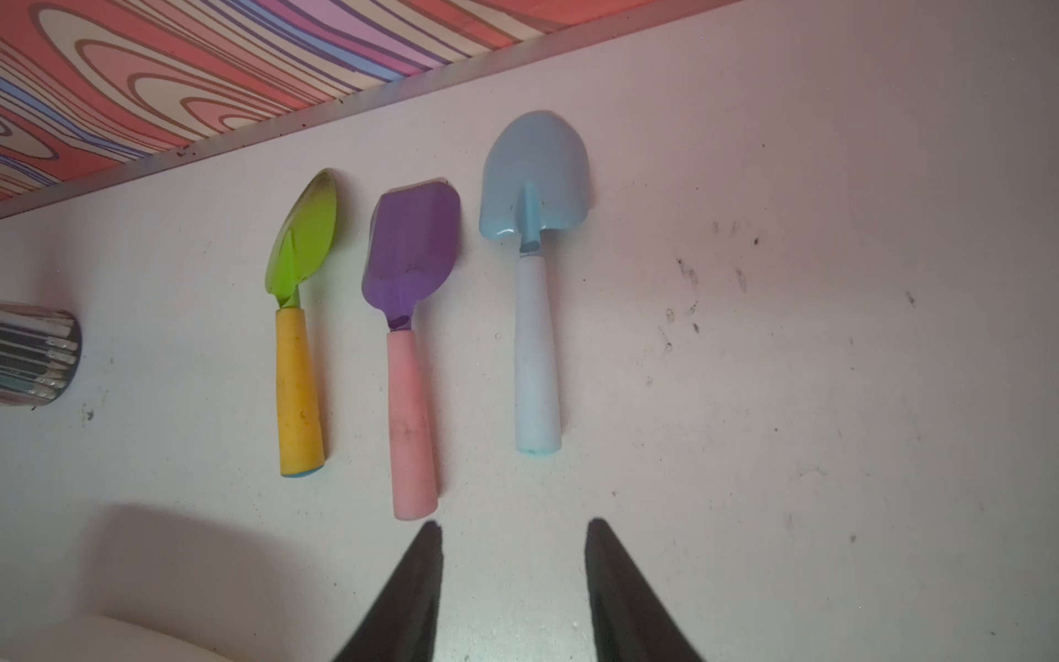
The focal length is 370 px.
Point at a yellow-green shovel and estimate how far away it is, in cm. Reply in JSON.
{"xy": [306, 233], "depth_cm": 25.9}
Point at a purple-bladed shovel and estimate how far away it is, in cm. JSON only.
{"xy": [417, 212], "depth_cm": 24.6}
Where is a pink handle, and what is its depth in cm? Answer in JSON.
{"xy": [410, 421], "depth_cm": 21.3}
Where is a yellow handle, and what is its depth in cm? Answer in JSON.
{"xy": [295, 384], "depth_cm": 23.8}
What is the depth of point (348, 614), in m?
0.232
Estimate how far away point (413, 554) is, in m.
0.080
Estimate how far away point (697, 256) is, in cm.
21.0
